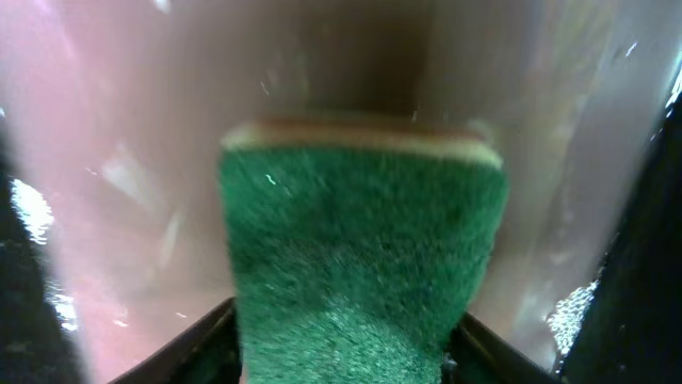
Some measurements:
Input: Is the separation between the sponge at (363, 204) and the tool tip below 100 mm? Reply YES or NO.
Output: YES.
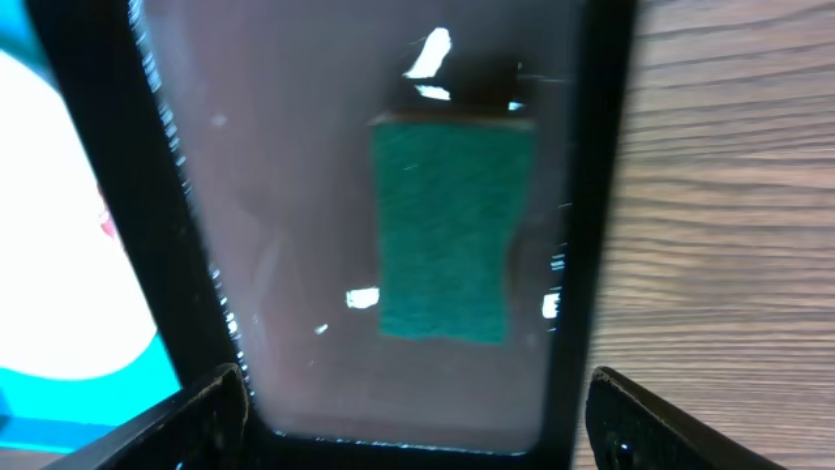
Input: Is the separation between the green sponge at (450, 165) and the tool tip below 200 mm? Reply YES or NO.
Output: YES.
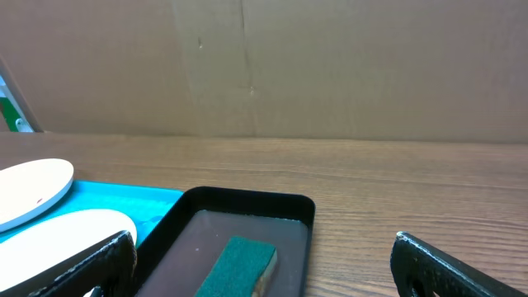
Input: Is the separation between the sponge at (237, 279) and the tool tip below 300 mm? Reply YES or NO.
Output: YES.
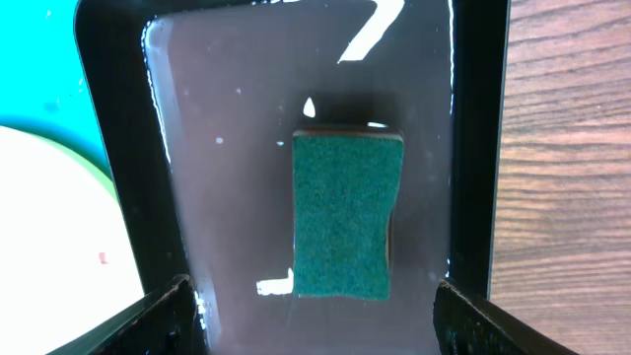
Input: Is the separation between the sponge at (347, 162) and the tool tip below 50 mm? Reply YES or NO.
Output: NO.
